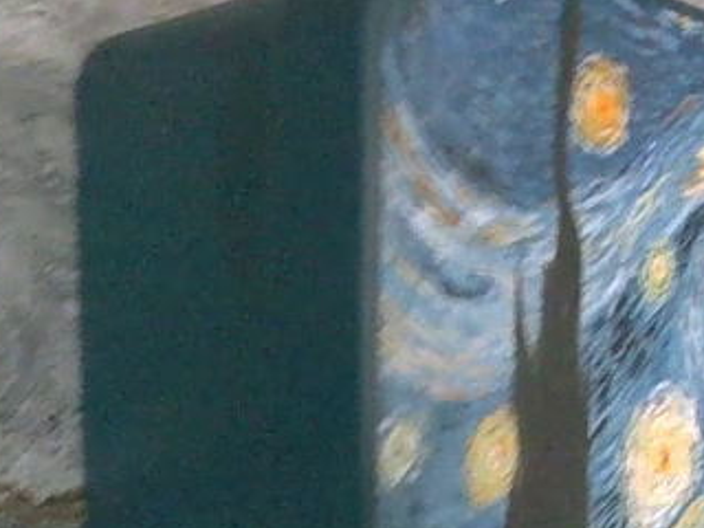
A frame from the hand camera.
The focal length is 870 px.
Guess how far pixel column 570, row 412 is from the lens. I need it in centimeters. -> 11.1 centimeters or so.
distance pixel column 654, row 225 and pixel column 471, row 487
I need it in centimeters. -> Around 4.8 centimeters.
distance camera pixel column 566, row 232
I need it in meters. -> I'd estimate 0.107 meters.
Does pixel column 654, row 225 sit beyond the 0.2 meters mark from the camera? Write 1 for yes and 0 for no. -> 0
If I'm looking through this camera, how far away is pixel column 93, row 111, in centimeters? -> Maybe 13.9 centimeters.
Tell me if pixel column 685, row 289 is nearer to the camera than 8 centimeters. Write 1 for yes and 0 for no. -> 0
